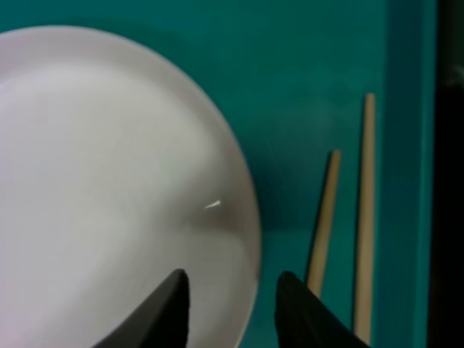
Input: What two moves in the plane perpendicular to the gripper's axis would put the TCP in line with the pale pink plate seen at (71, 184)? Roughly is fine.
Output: 7 centimetres left, then 1 centimetre up
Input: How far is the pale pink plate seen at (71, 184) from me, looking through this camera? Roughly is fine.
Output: 14 centimetres
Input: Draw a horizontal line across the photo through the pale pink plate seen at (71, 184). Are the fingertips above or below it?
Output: below
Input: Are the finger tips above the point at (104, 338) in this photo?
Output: yes
